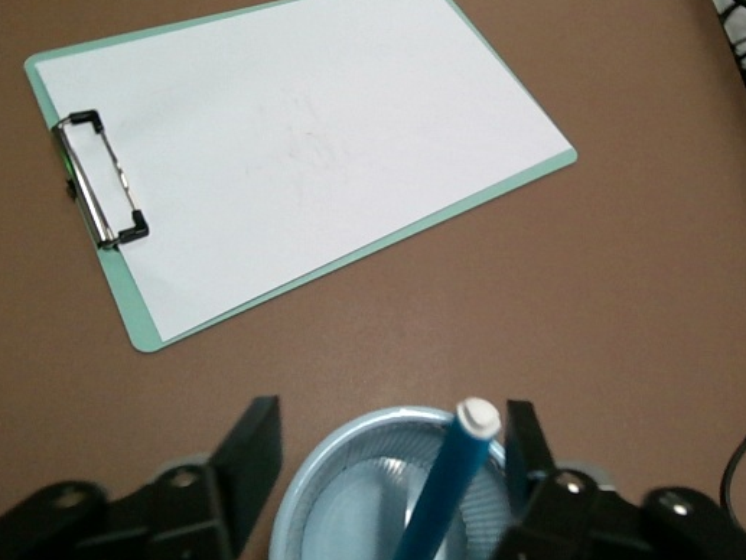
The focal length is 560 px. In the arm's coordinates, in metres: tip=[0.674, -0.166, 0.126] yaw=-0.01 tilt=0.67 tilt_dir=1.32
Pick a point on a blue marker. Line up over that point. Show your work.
Blue marker: at (476, 423)
Going straight down, the gripper lands at: (376, 456)
Gap right in the picture ≈ 0.021 m
Gap up in the picture ≈ -0.002 m
Picture right, in the arm's axes = (cos(yaw), sin(yaw)) = (cos(-0.01), sin(-0.01)) = (1.000, -0.010)
Picture up, in the arm's axes = (-sin(yaw), cos(yaw)) = (0.010, 1.000)
Move = gap right · picture right + gap up · picture up = 0.021 · (1.000, -0.010) + (-0.002) · (0.010, 1.000) = (0.021, -0.002) m
Goal = tip + move = (0.674, -0.166) + (0.021, -0.002) = (0.695, -0.168) m
Distance to move = √(0.021² + (-0.002)²) = 0.021 m
Lined up to begin with (within 0.02 m)? 0.021 ≥ 0.02, so no
